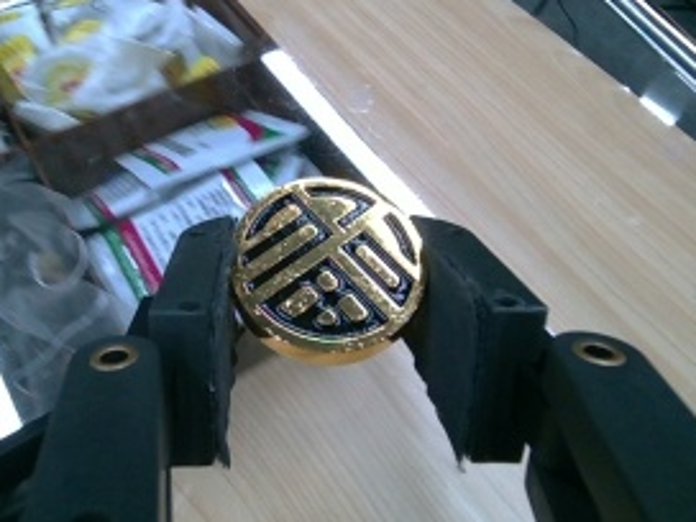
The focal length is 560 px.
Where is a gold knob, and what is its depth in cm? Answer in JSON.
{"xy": [328, 269], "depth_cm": 9.0}
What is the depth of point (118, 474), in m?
0.051
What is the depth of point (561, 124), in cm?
35.0
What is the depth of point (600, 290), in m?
0.286
